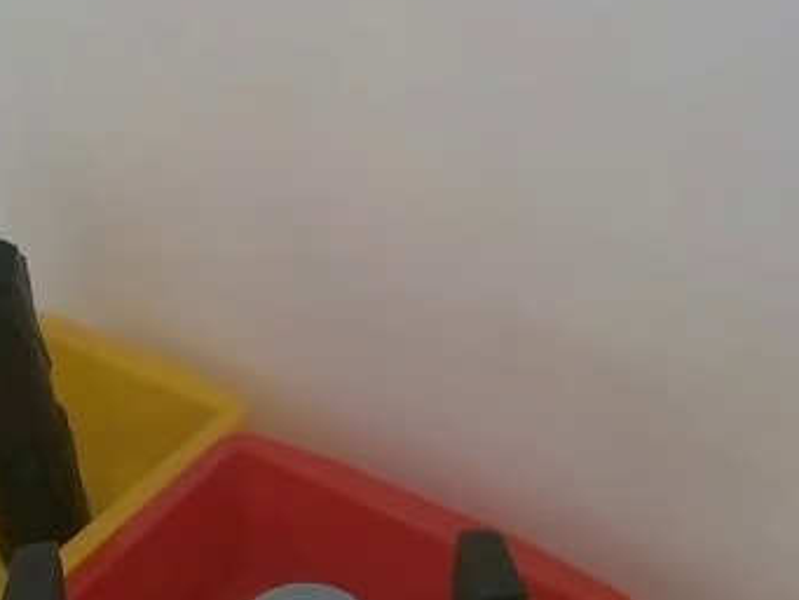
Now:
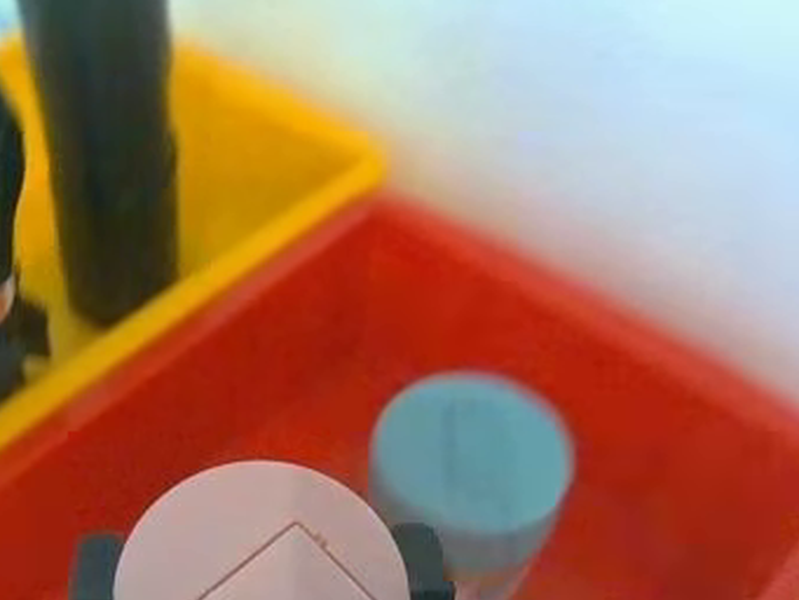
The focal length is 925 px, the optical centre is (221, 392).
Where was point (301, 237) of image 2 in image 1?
[173, 482]
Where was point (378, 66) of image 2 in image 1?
[230, 330]
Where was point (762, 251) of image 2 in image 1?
[539, 440]
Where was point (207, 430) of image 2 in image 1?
out of view
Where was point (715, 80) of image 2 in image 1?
[463, 317]
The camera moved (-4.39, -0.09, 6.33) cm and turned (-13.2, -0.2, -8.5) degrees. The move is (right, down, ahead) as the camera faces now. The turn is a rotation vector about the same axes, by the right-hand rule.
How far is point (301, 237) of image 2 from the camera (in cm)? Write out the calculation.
In image 1: (173, 482)
Lens distortion: small
Corrected for the turn = (173, 482) rotated by (13.2, 0.2, 8.5) degrees = (179, 261)
Disparity in x = 179 - 301 = -122 px
Pixels from centre = 179 - 221 = -42 px
Depth = (focal length * move right - pixels from centre * move ahead) / disparity = (925 * (-4.39) - (-42) * 6.33) / (-122) = (-4060.75 - (-265.86)) / (-122) = -3794.89 / (-122) = 31.1 cm
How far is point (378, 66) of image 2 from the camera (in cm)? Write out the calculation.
In image 1: (230, 330)
Lens distortion: small
Corrected for the turn = (230, 330) rotated by (13.2, 0.2, 8.5) degrees = (259, 112)
Disparity in x = 259 - 378 = -119 px
Pixels from centre = 259 - 221 = 38 px
Depth = (focal length * move right - pixels from centre * move ahead) / disparity = (925 * (-4.39) - 38 * 6.33) / (-119) = (-4060.75 - 240.54) / (-119) = -4301.29 / (-119) = 36.1 cm
